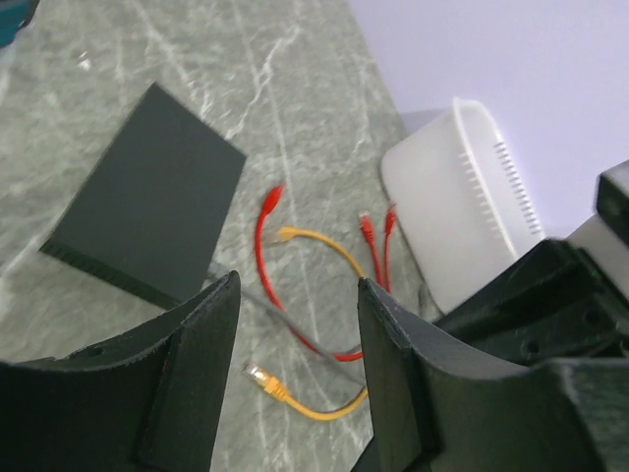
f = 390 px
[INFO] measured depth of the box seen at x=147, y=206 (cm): 27
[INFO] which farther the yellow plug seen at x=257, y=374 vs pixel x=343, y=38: pixel x=343, y=38
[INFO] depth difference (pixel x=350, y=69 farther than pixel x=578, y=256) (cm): 45
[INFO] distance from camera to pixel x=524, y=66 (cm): 66
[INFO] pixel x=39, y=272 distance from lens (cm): 23
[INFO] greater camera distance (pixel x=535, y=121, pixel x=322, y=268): pixel x=535, y=121
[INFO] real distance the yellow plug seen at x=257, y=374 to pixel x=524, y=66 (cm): 68
